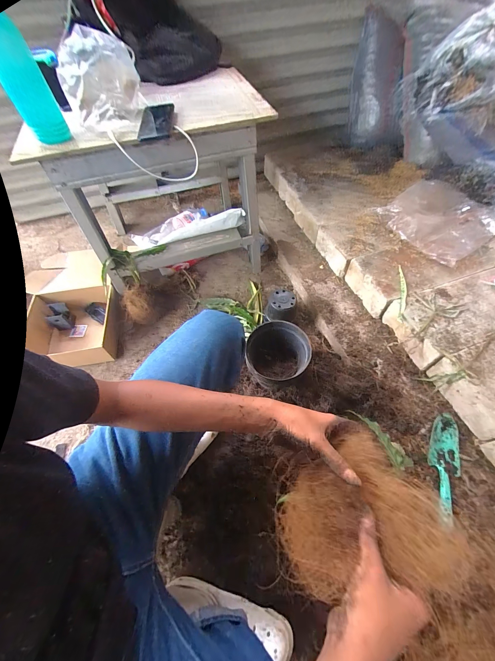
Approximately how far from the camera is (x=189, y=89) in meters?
0.687

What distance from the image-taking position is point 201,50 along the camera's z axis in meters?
0.684

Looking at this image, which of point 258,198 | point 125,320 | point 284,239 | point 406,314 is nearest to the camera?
point 406,314

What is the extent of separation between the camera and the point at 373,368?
0.798 metres

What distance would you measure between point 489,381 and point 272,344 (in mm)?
549

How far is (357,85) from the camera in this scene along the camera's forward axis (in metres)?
1.288

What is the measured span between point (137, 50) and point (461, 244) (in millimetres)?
1202

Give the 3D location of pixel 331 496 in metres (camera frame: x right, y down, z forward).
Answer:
(0.110, 0.220, 0.352)

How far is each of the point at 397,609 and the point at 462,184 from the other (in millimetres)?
1376

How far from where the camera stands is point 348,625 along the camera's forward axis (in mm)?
254

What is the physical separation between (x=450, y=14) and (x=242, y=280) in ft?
4.409

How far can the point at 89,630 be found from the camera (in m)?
0.323

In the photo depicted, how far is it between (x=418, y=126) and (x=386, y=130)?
0.614 ft

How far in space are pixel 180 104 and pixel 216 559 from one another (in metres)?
1.101

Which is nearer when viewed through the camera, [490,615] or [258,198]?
[490,615]

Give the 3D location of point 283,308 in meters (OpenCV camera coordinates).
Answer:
(0.116, -0.070, 0.854)

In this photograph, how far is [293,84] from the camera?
116.6 cm

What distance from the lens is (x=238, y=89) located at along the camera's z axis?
28.02 inches

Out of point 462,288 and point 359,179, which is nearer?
point 462,288

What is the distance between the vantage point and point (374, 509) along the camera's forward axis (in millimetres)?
325

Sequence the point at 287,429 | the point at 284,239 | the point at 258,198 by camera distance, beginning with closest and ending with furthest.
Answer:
the point at 287,429 → the point at 284,239 → the point at 258,198

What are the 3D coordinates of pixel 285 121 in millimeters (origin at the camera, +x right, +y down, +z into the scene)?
(173, -963, 1227)

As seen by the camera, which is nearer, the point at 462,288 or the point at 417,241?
the point at 462,288
